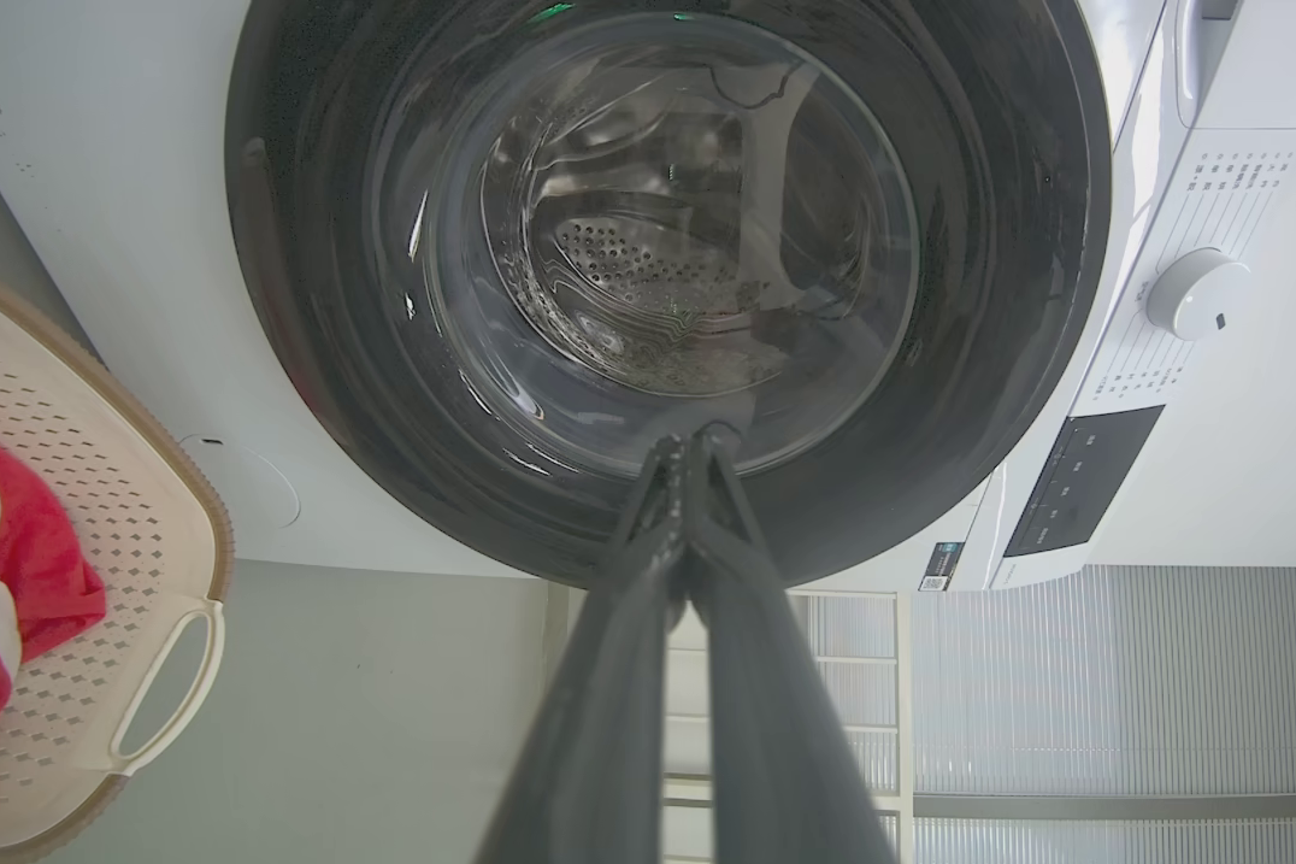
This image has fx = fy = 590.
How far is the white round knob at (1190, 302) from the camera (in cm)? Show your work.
Actual span ≈ 5.8 cm
Edge pixels: (1174, 334), (1218, 249)
Span in pixels = √((1218 − 1174)² + (334 − 249)²) = 96 px
Distance from the camera = focal length × actual span ÷ span in pixels = 590 × 5.8 ÷ 96 = 35.6 cm
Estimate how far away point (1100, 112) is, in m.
0.28
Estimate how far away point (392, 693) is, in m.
0.92
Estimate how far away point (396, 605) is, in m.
0.93
